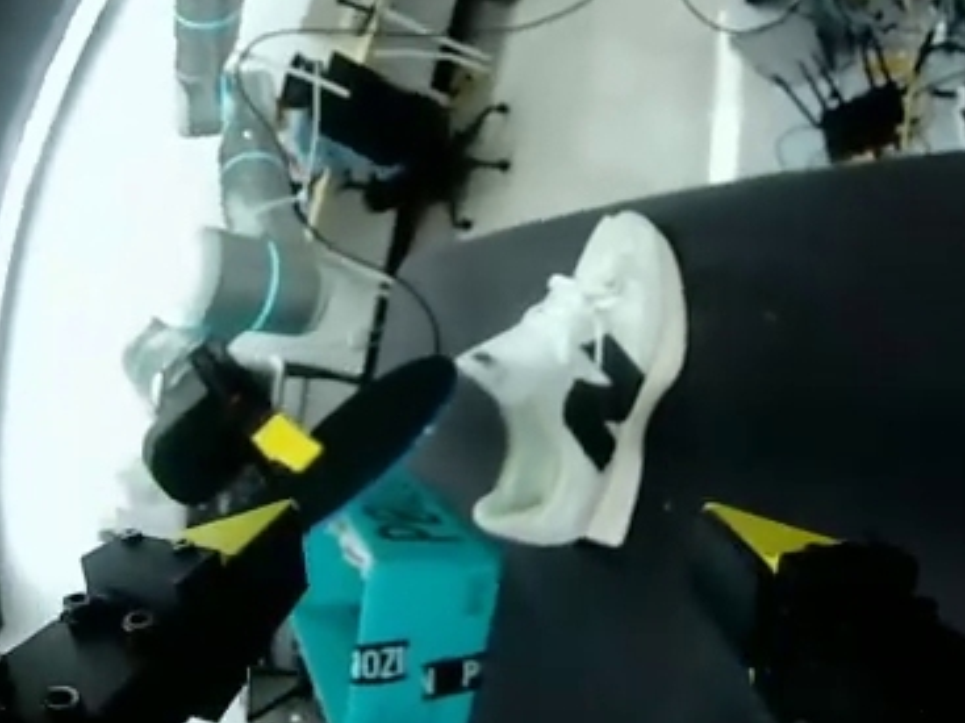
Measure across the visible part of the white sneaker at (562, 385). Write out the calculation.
Physical size ≈ 28.2 cm
Opposite edges: (513, 538), (619, 213)
Size in pixels = √((619 − 513)² + (538 − 213)²) = 342 px
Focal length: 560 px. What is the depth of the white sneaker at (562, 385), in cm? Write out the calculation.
Distance from the camera = focal length × physical size ÷ size in pixels = 560 × 28.2 ÷ 342 = 46.2 cm
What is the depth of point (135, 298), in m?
2.763
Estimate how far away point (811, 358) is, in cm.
33.0
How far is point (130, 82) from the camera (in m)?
2.666
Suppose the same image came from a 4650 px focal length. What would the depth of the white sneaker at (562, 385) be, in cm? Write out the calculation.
Distance from the camera = focal length × physical size ÷ size in pixels = 4650 × 28.2 ÷ 342 = 383.4 cm
